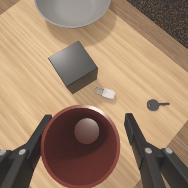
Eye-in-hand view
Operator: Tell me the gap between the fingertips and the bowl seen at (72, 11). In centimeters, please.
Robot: 24.9 cm from the fingertips.
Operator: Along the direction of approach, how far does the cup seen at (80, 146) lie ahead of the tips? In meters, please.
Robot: Estimated 0.018 m.
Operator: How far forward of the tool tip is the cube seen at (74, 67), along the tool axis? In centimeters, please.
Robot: 7.1 cm more.
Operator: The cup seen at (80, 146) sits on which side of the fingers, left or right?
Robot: I'm going with left.
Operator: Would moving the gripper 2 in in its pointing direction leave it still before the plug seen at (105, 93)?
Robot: yes
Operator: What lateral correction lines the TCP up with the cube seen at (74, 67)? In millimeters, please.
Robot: Looks like 24 mm left.
